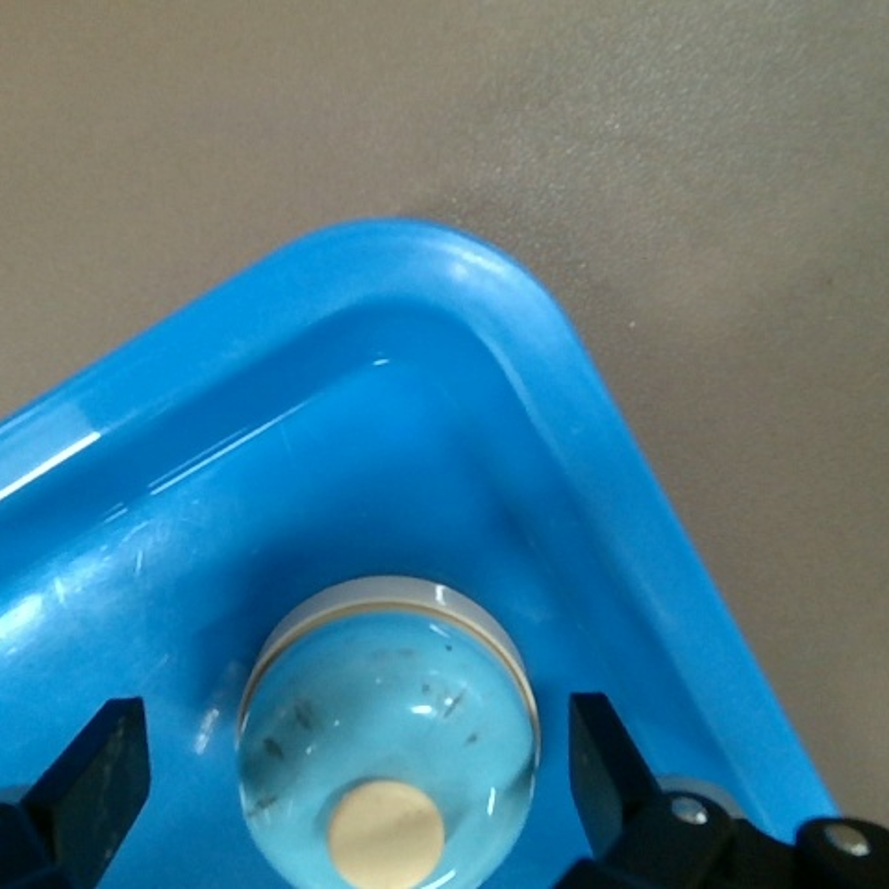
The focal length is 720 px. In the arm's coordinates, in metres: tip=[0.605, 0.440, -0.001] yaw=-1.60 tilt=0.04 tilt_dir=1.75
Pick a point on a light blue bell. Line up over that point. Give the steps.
Light blue bell: at (397, 667)
Spot straight below the gripper: (357, 708)
Gap right in the picture ≈ 0.011 m
Gap up in the picture ≈ 0.024 m
Picture right, in the arm's axes = (cos(yaw), sin(yaw)) = (cos(-1.60), sin(-1.60)) = (-0.029, -1.000)
Picture up, in the arm's axes = (-sin(yaw), cos(yaw)) = (1.000, -0.029)
Move = gap right × picture right + gap up × picture up = 0.011 × (-0.029, -1.000) + 0.024 × (1.000, -0.029) = (0.024, -0.012) m
New position = tip + move = (0.605, 0.440) + (0.024, -0.012) = (0.629, 0.428) m
Distance to move = √(0.024² + (-0.012)²) = 0.027 m
Lined up to begin with (within 0.02 m)? 0.027 ≥ 0.02, so no
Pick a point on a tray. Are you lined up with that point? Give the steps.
Tray: at (419, 250)
Spot straight below the gripper: (357, 708)
Gap right in the picture ≈ 0.015 m
Gap up in the picture ≈ 0.097 m
Picture right, in the arm's axes = (cos(yaw), sin(yaw)) = (cos(-1.60), sin(-1.60)) = (-0.029, -1.000)
Picture up, in the arm's axes = (-sin(yaw), cos(yaw)) = (1.000, -0.029)
Move = gap right × picture right + gap up × picture up = 0.015 × (-0.029, -1.000) + 0.097 × (1.000, -0.029) = (0.097, -0.018) m
New position = tip + move = (0.605, 0.440) + (0.097, -0.018) = (0.702, 0.422) m
Distance to move = √(0.097² + (-0.018)²) = 0.099 m
Lined up (within 0.02 m)? 0.099 ≥ 0.02, so no
